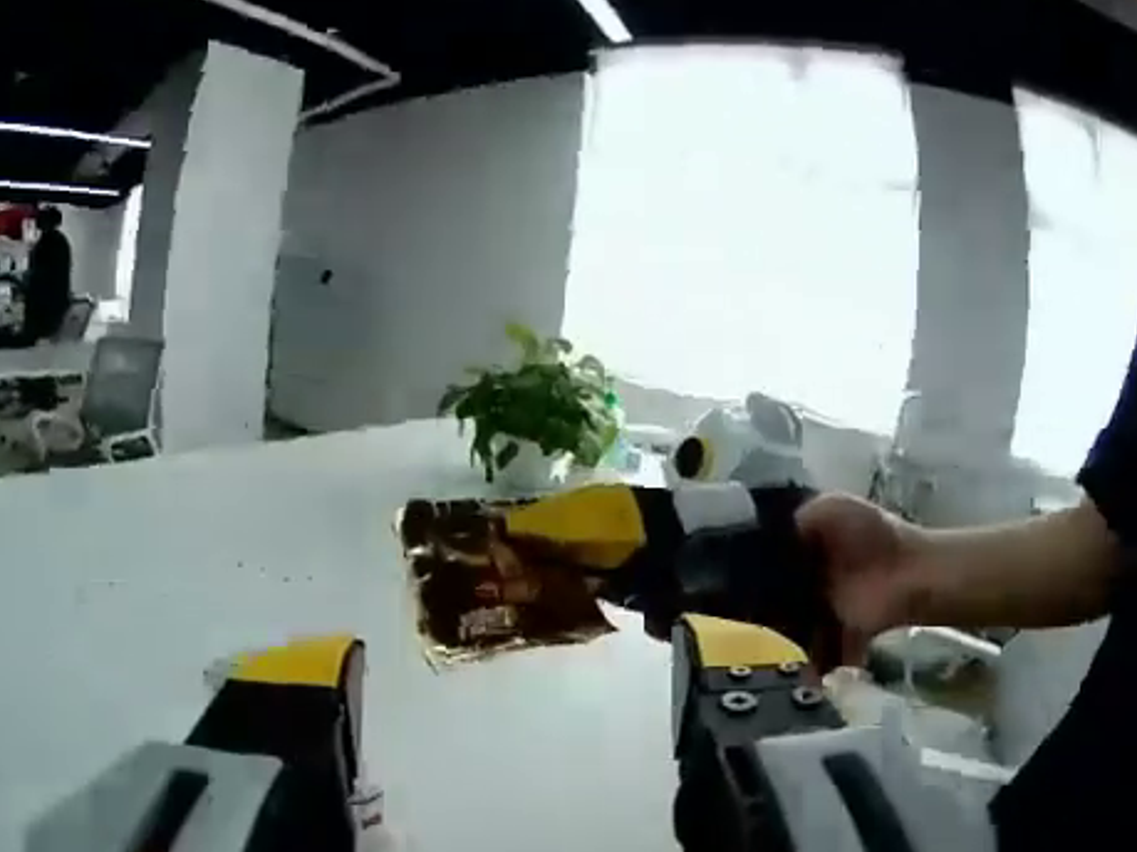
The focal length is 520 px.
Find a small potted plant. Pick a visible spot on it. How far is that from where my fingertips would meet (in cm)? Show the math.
Where the fingertips would meet: at (485, 590), depth ≈ 12.4 cm
Small potted plant: at (538, 412), depth ≈ 108.6 cm
Ahead = object depth − fingertip depth = 108.6 − 12.4 = 96.2 cm
Right of the fingertips ≈ 9.3 cm
Down from the fingertips ≈ -0.2 cm
Total distance = √(ahead² + right² + down²) = √(96.2² + 9.3² + (-0.2)²) = 96.6 cm
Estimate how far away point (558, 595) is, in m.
0.163
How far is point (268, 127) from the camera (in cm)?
264.4
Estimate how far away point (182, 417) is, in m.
2.575
